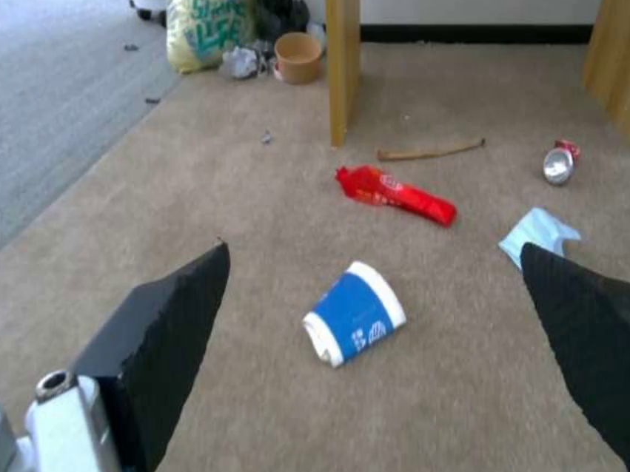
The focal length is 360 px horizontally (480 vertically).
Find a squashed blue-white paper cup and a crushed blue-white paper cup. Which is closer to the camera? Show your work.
Squashed blue-white paper cup: at (360, 311), depth ≈ 49.0 cm
Crushed blue-white paper cup: at (540, 229), depth ≈ 55.9 cm
Comparison: 49.0 < 55.9
Closer to the camera: squashed blue-white paper cup
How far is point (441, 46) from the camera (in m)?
1.259
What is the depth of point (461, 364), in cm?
46.1
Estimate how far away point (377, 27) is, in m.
1.298
